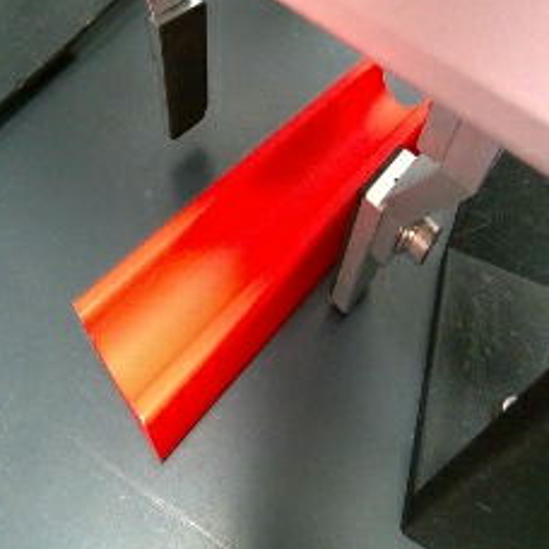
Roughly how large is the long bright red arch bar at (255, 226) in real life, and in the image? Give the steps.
Real size ≈ 14.7 cm
Opposite edges: (115, 385), (383, 84)
Size in the image = √((383 − 115)² + (385 − 84)²) = 403 px
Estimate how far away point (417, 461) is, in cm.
10.4
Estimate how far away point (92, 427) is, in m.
0.116
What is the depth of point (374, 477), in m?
0.107
